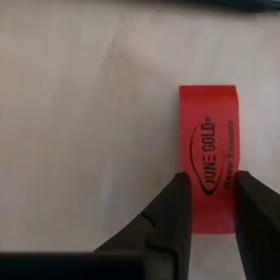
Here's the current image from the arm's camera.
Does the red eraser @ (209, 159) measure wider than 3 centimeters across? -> no
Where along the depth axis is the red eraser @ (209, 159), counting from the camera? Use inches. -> Its depth is about 4.0 inches.
